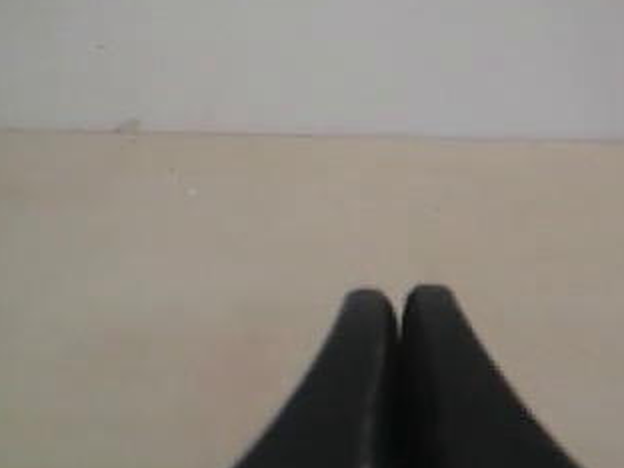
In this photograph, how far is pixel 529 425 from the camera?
0.288 ft

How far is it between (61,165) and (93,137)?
0.153 ft

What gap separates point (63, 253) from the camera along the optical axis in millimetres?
585

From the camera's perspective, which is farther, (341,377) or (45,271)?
(45,271)

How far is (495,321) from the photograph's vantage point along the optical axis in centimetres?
50.4

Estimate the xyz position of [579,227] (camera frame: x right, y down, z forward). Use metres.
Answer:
(0.160, -0.003, 0.586)

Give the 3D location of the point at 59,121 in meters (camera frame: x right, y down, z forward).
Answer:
(-0.184, -0.084, 0.738)

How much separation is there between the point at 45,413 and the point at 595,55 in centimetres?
41.6

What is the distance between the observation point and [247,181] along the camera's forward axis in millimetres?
658

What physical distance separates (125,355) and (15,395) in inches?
1.99

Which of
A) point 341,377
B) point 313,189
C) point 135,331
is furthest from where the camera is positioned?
point 313,189

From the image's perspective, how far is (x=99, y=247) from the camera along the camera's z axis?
23.17 inches

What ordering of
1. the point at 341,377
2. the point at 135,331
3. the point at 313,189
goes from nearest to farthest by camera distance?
the point at 341,377, the point at 135,331, the point at 313,189

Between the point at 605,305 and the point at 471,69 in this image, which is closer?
the point at 605,305

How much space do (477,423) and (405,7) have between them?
1.959 feet

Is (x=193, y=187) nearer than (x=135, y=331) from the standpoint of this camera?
No

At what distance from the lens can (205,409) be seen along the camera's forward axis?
456 millimetres

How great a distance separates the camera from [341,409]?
0.296ft

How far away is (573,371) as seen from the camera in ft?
1.531

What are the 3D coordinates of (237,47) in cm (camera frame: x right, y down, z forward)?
(-5.3, -13.1, 69.0)

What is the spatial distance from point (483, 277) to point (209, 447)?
0.604 ft

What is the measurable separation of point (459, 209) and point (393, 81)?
0.124 meters

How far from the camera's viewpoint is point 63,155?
70.6 cm
